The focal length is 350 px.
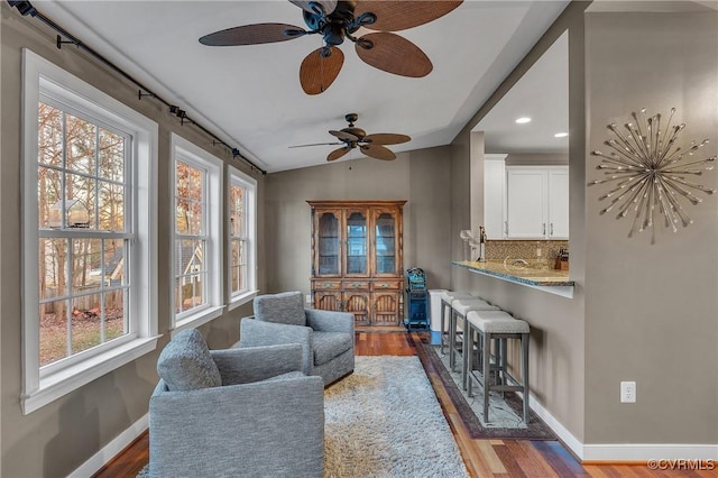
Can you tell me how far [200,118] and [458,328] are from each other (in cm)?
375

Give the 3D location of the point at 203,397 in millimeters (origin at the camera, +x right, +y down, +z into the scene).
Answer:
(-746, 762, 1677)

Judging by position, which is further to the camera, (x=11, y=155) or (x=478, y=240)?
(x=478, y=240)

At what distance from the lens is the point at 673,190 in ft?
6.79

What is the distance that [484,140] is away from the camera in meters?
4.40

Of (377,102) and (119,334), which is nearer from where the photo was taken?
(119,334)

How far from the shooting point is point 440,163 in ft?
18.3

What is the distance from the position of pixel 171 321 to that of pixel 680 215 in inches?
141

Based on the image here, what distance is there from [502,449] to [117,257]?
280 centimetres

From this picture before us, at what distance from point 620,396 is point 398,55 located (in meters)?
2.32

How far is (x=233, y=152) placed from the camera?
4.00m

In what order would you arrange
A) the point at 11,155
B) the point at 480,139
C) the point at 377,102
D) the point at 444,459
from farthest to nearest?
the point at 480,139 > the point at 377,102 > the point at 444,459 > the point at 11,155

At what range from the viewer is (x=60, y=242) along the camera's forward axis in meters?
1.90

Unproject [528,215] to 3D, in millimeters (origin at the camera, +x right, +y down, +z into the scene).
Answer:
(2293, -310, 4715)

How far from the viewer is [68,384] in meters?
1.79

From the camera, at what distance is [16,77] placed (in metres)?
1.56

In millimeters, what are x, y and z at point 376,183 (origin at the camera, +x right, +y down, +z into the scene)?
(278, -887, 5582)

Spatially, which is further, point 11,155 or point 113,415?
point 113,415

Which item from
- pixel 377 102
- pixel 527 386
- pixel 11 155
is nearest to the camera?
pixel 11 155

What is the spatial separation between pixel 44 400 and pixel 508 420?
2783 mm

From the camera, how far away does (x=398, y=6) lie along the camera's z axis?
134cm

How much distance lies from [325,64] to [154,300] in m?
2.03

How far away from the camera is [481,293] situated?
13.0 ft
